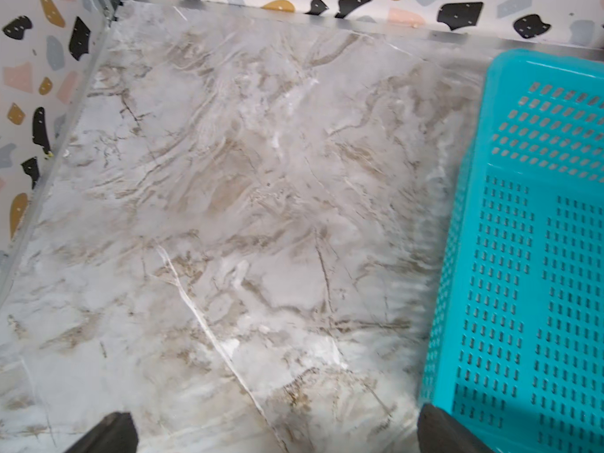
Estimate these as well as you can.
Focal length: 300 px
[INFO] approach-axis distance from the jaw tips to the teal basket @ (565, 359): 15.6 centimeters
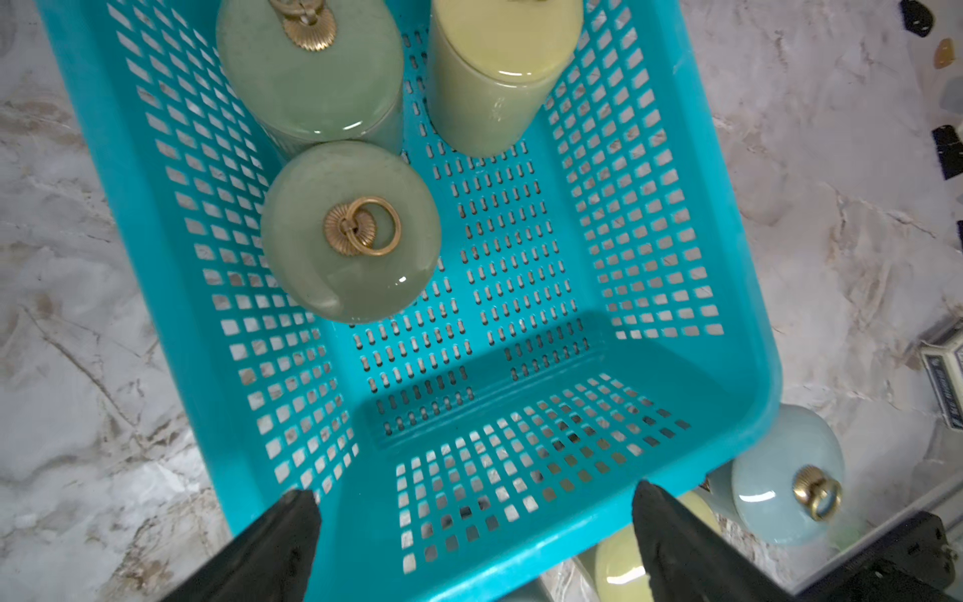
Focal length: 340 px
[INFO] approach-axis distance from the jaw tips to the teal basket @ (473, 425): 11.8 centimeters
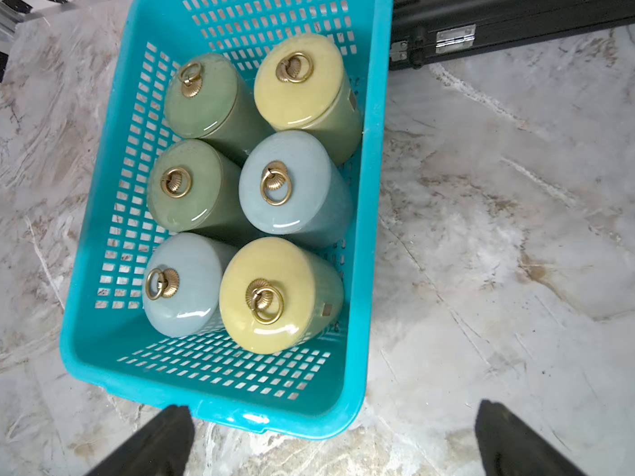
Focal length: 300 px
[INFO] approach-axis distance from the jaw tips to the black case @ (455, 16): 25.0 centimeters
